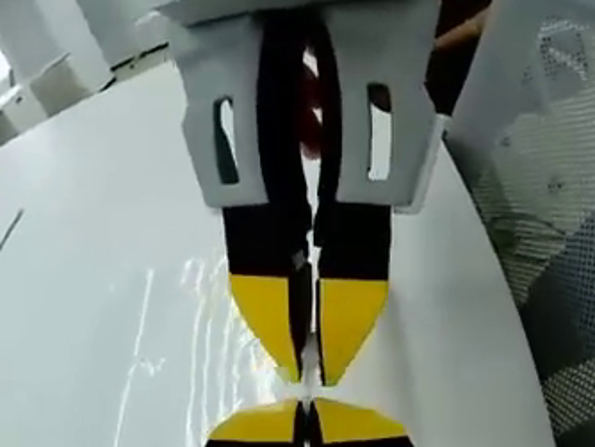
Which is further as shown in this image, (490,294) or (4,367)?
(4,367)

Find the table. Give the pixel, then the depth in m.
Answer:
(22, 385), 0.240 m

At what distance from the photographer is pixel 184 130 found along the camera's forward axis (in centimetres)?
11.6

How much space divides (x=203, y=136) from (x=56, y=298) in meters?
0.30

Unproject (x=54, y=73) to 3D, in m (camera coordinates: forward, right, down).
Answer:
(2.930, -2.392, -1.475)

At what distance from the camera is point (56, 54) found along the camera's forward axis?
3.28 metres

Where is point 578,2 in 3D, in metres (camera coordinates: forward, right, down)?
(0.157, 0.177, -0.140)

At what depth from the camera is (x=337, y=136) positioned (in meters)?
0.11

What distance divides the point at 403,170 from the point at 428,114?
1.7 cm

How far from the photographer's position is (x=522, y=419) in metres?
0.14

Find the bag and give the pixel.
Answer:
(310,392)

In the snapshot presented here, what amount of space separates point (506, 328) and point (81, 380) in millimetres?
290

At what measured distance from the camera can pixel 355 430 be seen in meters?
0.09

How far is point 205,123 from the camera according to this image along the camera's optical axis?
11.4 centimetres

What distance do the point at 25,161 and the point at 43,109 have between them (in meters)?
2.83

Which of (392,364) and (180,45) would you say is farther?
(392,364)

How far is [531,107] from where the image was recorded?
0.721ft

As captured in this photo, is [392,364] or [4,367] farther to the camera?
[4,367]

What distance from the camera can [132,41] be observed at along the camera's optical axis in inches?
149.77
